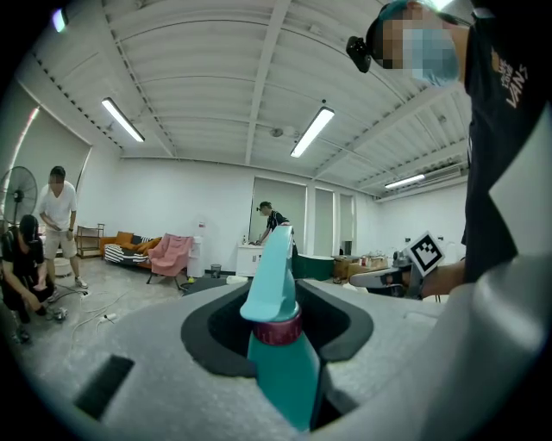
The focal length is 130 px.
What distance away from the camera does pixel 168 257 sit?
6.487ft

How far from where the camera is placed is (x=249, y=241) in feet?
10.18

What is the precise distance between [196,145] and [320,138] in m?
2.69

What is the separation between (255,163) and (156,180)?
102.26 inches

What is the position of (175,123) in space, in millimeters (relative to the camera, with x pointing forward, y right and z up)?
(1761, -1889, 1788)

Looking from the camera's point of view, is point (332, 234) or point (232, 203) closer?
point (232, 203)

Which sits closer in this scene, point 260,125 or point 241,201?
point 260,125

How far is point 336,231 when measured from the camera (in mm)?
3859

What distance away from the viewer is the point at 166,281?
6.028 feet

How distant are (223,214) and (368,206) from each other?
16.396 ft

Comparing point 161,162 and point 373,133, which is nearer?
point 373,133

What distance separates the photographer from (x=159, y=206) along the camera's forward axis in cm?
251.1

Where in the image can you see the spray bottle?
[279, 344]

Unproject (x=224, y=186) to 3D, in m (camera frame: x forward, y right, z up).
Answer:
(3.064, -1.269, 0.789)

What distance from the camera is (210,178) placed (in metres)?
2.98

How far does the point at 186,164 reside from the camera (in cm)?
281.6

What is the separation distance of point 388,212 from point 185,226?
6.64 meters

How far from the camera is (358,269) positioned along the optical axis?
2.51 m
